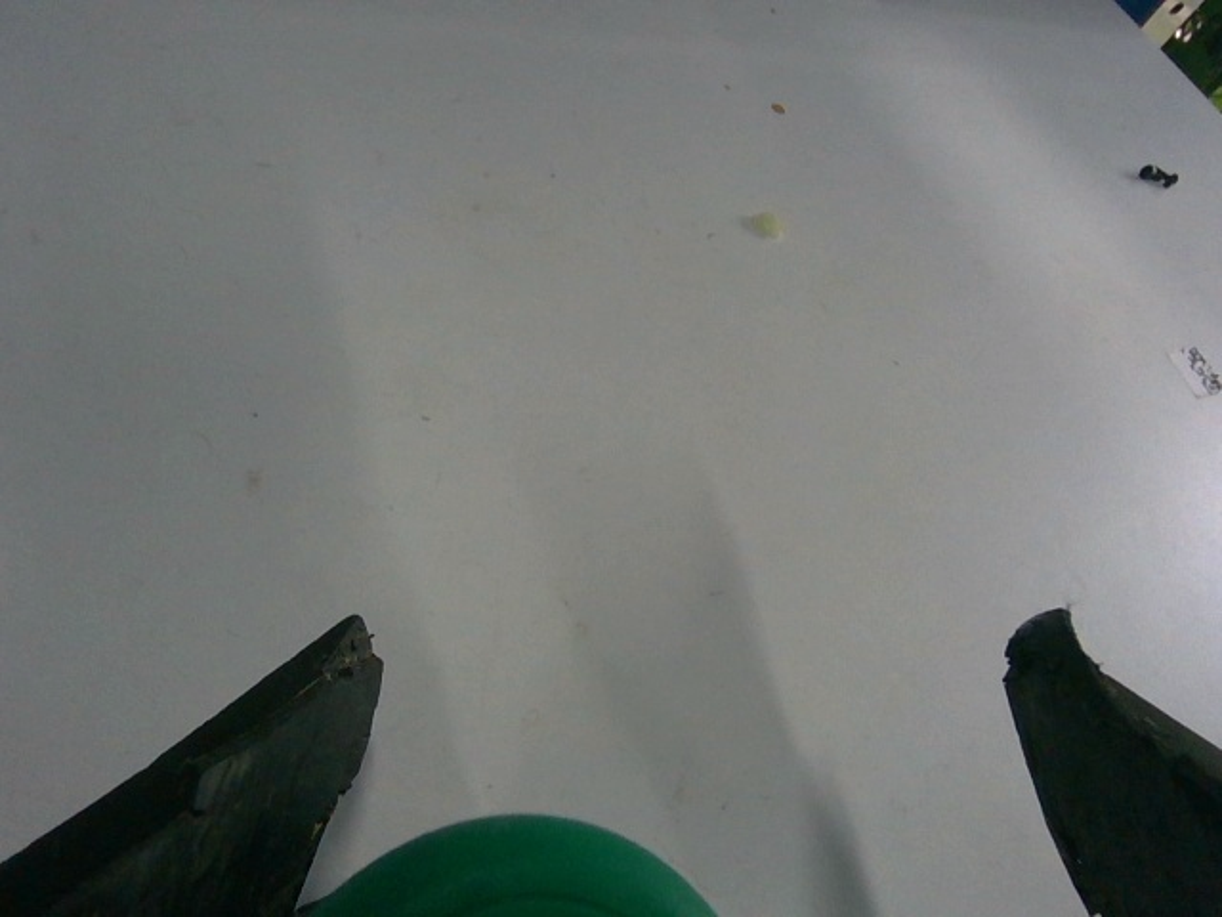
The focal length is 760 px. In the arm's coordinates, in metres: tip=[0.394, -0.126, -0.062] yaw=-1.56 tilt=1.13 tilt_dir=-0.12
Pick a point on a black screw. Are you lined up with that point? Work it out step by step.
Black screw: at (1158, 174)
Going straight down, the gripper lands at: (611, 718)
Error right in the picture ≈ 0.217 m
Error up in the picture ≈ 0.231 m
Picture right, in the arm's axes = (cos(yaw), sin(yaw)) = (cos(-1.56), sin(-1.56)) = (0.011, -1.000)
Picture up, in the arm's axes = (-sin(yaw), cos(yaw)) = (1.000, 0.011)
Move = error right × picture right + error up × picture up = 0.217 × (0.011, -1.000) + 0.231 × (1.000, 0.011) = (0.233, -0.214) m
Target = tip + move = (0.394, -0.126) + (0.233, -0.214) = (0.627, -0.340) m
Distance to move = √(0.233² + (-0.214)²) = 0.316 m
Lined up (within 0.02 m)? 0.316 ≥ 0.02, so no
